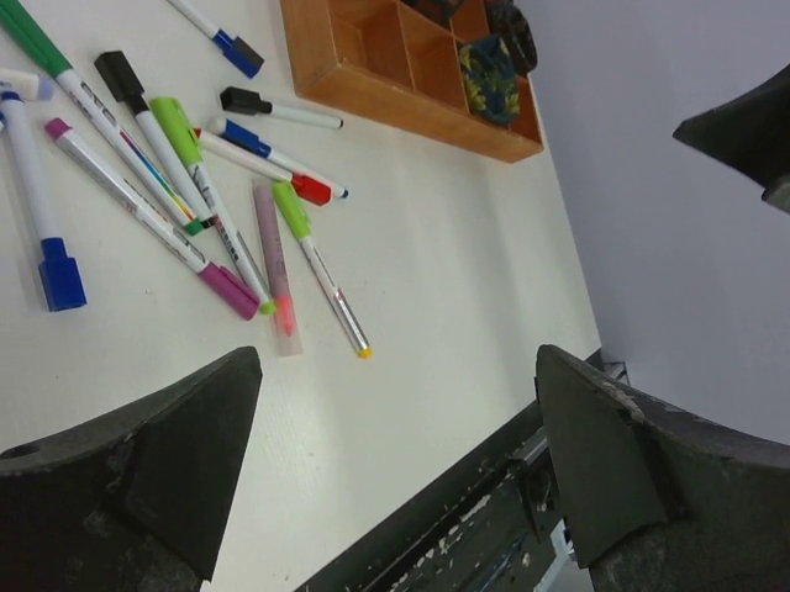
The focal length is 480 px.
fingertips to the white pen at (220, 280) = 6.6in.
